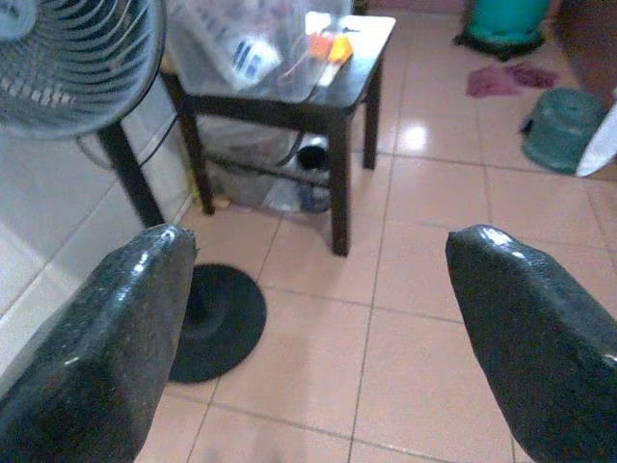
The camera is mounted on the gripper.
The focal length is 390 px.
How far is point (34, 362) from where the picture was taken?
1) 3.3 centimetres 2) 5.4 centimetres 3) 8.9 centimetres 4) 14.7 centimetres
2
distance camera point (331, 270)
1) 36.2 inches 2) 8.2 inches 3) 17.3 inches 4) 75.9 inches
1
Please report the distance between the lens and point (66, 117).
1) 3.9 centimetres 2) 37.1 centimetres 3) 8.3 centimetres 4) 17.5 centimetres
2
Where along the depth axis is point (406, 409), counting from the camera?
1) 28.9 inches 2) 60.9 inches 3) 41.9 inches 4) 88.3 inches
1
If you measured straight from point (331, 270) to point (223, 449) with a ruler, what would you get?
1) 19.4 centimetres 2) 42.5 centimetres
2
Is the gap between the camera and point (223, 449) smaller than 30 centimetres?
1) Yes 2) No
2
